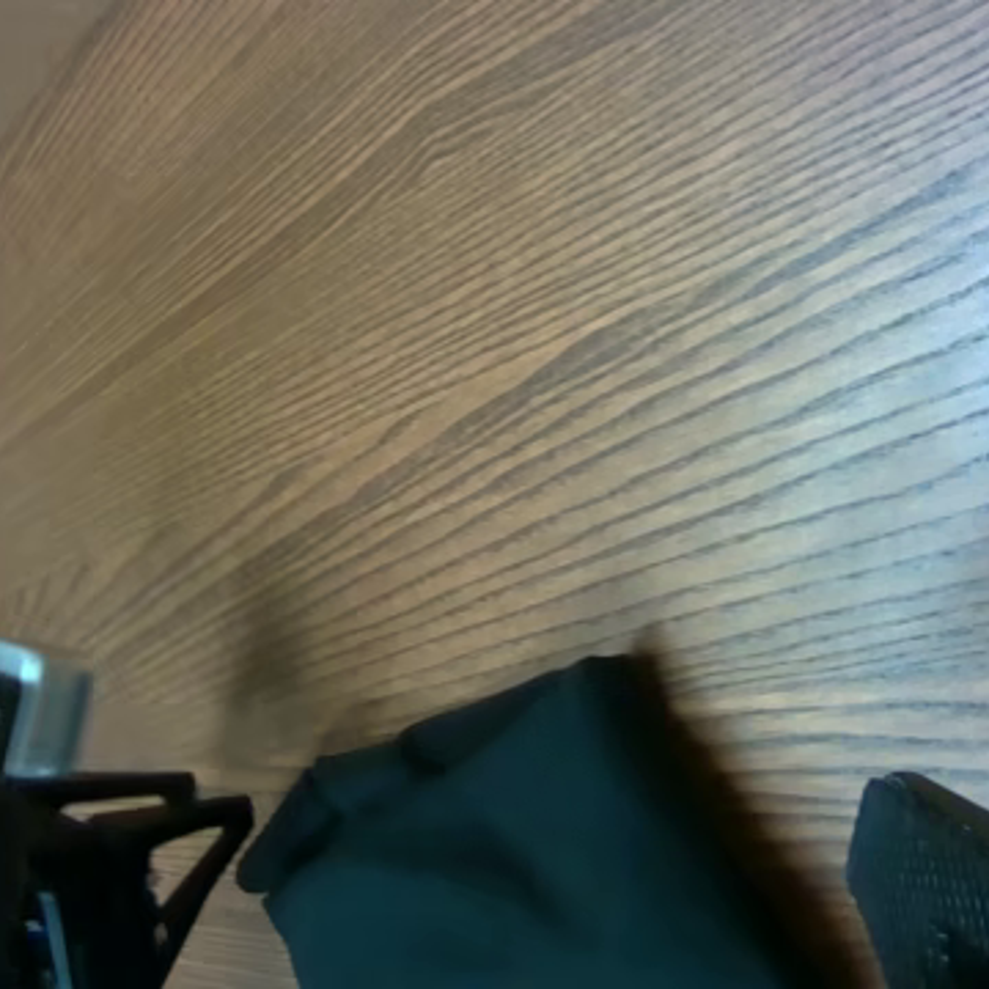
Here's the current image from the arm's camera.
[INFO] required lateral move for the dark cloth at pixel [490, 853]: Right.
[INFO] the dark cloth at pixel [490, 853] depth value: 289 mm.
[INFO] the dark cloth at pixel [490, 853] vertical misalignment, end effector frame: Down 156 mm.
